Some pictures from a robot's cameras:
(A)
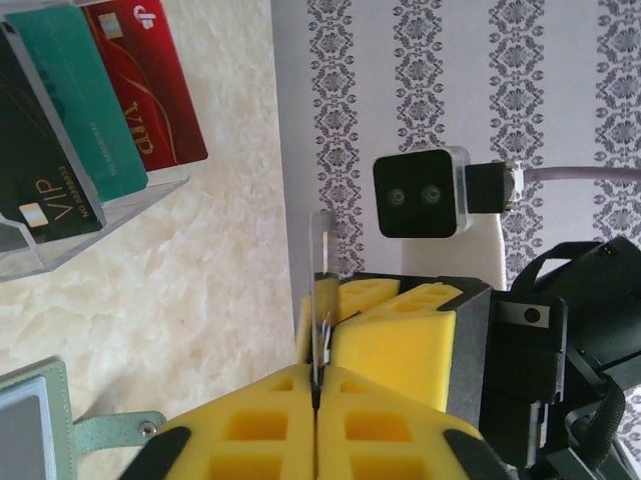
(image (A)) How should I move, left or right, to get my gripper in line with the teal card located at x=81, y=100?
Left

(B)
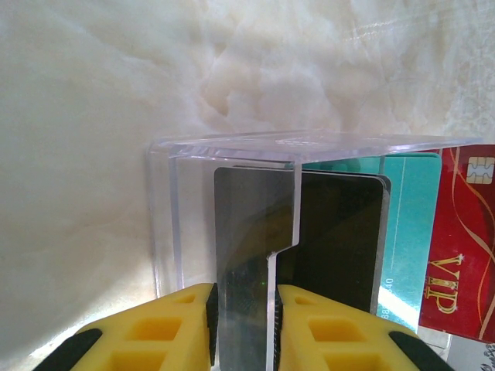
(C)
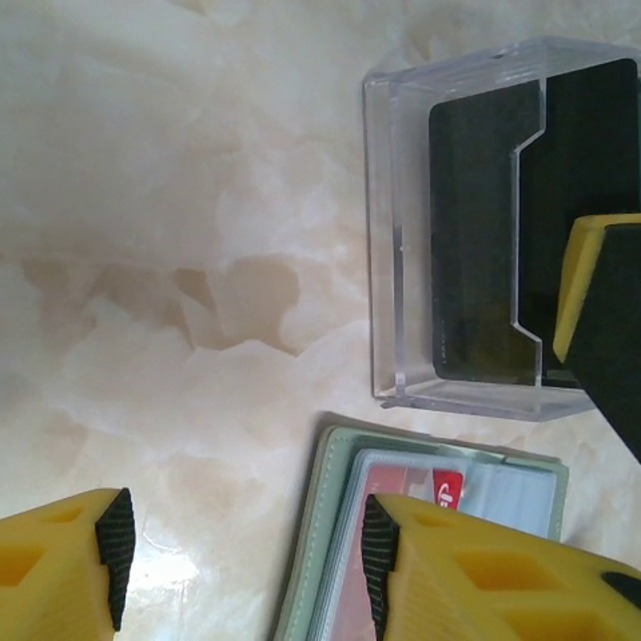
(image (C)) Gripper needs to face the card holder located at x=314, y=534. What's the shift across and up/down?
0.8 inches right / 2.3 inches down

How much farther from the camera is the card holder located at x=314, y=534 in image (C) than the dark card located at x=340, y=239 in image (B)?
2.8 inches

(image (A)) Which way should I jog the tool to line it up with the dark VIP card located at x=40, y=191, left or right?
Left

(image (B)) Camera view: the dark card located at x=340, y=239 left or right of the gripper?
Right

